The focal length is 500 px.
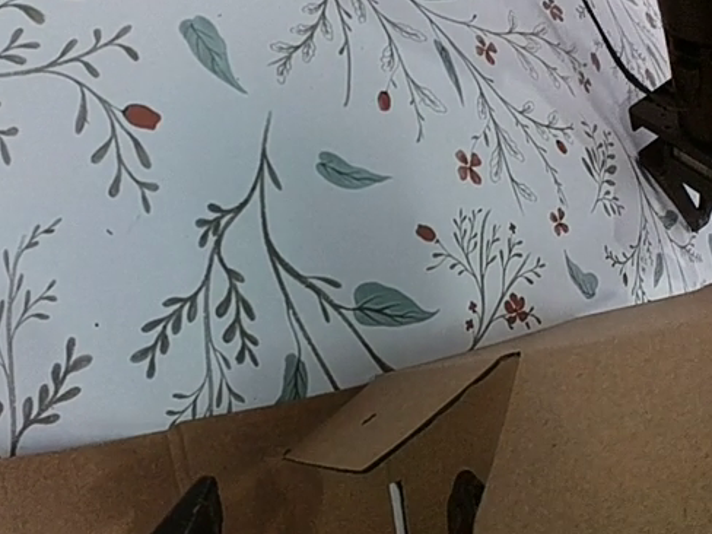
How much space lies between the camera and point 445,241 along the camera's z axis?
0.573ft

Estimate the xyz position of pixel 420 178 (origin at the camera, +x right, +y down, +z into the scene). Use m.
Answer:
(0.023, -0.031, 0.174)

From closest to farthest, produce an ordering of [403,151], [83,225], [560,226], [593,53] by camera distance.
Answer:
[83,225] < [403,151] < [560,226] < [593,53]

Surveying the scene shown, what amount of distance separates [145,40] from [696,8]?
202mm

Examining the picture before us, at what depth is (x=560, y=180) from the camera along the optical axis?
0.698 feet

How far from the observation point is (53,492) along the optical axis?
105 mm

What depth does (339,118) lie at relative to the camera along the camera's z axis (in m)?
0.161

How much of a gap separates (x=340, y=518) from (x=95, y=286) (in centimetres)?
10.0

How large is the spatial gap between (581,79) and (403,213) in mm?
151

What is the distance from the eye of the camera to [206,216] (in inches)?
5.35

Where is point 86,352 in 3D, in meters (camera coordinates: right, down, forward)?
(-0.070, 0.023, 0.115)

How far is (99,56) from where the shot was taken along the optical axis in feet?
0.412

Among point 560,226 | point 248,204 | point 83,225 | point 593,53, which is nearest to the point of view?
point 83,225

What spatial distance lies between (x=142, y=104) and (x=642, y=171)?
0.262m

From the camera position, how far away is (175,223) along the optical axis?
0.132 m

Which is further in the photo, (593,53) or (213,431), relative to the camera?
(593,53)

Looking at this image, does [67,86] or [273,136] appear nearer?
[67,86]

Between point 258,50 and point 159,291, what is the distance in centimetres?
8.4

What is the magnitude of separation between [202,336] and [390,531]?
0.089 m

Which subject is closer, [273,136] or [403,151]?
[273,136]

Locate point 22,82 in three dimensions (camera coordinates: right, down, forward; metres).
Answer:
(-0.095, -0.052, 0.113)

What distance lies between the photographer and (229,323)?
135 mm

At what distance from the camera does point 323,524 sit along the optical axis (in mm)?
139
